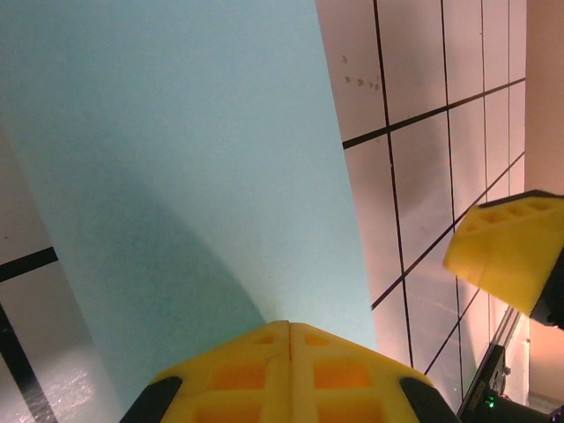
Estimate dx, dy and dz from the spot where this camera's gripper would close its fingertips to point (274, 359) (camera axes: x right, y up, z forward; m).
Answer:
(-0.003, 0.004, -0.023)

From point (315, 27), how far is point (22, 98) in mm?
122

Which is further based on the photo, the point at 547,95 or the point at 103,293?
the point at 547,95

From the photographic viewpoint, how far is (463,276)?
0.157 m

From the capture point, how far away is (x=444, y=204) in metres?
0.285

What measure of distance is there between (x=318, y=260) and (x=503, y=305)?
0.425 meters

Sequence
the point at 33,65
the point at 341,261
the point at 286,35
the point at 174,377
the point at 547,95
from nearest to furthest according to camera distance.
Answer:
1. the point at 174,377
2. the point at 33,65
3. the point at 286,35
4. the point at 341,261
5. the point at 547,95

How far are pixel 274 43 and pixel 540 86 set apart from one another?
0.540 metres

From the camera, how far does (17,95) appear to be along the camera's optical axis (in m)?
0.083

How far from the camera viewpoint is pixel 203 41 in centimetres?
11.7

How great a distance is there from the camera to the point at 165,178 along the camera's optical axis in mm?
111

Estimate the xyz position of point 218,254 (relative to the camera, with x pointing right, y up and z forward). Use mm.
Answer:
(-23, -15, 128)

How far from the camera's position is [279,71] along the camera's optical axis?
14.3 cm

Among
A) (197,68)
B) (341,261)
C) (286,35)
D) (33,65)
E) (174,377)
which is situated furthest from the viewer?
(341,261)

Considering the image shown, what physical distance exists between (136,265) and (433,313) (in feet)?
0.837

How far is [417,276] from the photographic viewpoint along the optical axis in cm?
25.7

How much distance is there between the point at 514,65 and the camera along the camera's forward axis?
42.0 cm

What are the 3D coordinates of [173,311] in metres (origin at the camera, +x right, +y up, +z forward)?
(-0.036, -0.033, 0.117)

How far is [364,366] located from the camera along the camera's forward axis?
6.9 cm

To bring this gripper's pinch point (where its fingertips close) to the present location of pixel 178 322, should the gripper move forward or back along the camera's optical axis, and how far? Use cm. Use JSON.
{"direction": "forward", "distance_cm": 2.4}

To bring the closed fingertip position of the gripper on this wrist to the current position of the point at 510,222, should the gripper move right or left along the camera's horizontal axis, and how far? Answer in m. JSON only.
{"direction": "right", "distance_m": 0.100}

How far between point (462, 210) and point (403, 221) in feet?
0.390

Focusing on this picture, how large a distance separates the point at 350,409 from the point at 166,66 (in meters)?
0.105

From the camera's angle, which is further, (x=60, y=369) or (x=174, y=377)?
(x=60, y=369)

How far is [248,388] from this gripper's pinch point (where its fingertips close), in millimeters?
22

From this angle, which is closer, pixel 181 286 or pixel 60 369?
pixel 60 369

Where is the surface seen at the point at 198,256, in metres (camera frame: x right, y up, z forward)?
(-0.029, -0.015, 0.122)
